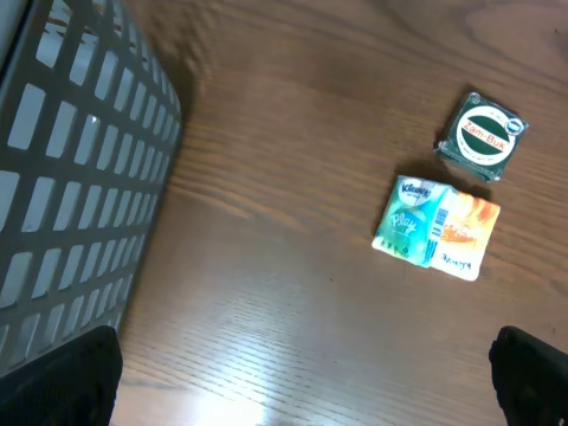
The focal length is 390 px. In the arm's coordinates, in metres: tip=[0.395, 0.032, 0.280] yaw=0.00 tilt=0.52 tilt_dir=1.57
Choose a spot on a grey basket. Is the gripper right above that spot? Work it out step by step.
Grey basket: at (51, 107)
Where the gripper would land: (301, 266)
Gap right in the image ≈ -0.112 m
Gap up in the image ≈ 0.084 m
Image right, in the arm's axes = (cos(yaw), sin(yaw)) = (cos(0.00), sin(0.00)) = (1.000, 0.000)
Image up, in the arm's axes = (-sin(yaw), cos(yaw)) = (0.000, 1.000)
Move = gap right * image right + gap up * image up = -0.112 * (1.000, 0.000) + 0.084 * (0.000, 1.000) = (-0.112, 0.084) m
New position = tip + move = (0.395, 0.032) + (-0.112, 0.084) = (0.283, 0.116) m
Length of the move = sqrt((-0.112)^2 + 0.084^2) = 0.140 m
Lined up (within 0.02 m)? 0.140 >= 0.02, so no
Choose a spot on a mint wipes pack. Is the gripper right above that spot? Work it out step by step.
Mint wipes pack: at (411, 228)
Where the gripper would land: (301, 266)
Gap right in the image ≈ 0.096 m
Gap up in the image ≈ 0.037 m
Image right, in the arm's axes = (cos(yaw), sin(yaw)) = (cos(0.00), sin(0.00)) = (1.000, 0.000)
Image up, in the arm's axes = (-sin(yaw), cos(yaw)) = (0.000, 1.000)
Move = gap right * image right + gap up * image up = 0.096 * (1.000, 0.000) + 0.037 * (0.000, 1.000) = (0.096, 0.037) m
New position = tip + move = (0.395, 0.032) + (0.096, 0.037) = (0.491, 0.069) m
Length of the move = sqrt(0.096^2 + 0.037^2) = 0.103 m
Lined up (within 0.02 m)? 0.103 >= 0.02, so no
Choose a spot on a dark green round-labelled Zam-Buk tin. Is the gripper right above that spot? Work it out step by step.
Dark green round-labelled Zam-Buk tin: at (486, 129)
Where the gripper would land: (301, 266)
Gap right in the image ≈ 0.172 m
Gap up in the image ≈ 0.131 m
Image right, in the arm's axes = (cos(yaw), sin(yaw)) = (cos(0.00), sin(0.00)) = (1.000, 0.000)
Image up, in the arm's axes = (-sin(yaw), cos(yaw)) = (0.000, 1.000)
Move = gap right * image right + gap up * image up = 0.172 * (1.000, 0.000) + 0.131 * (0.000, 1.000) = (0.172, 0.131) m
New position = tip + move = (0.395, 0.032) + (0.172, 0.131) = (0.567, 0.163) m
Length of the move = sqrt(0.172^2 + 0.131^2) = 0.216 m
Lined up (within 0.02 m)? 0.216 >= 0.02, so no
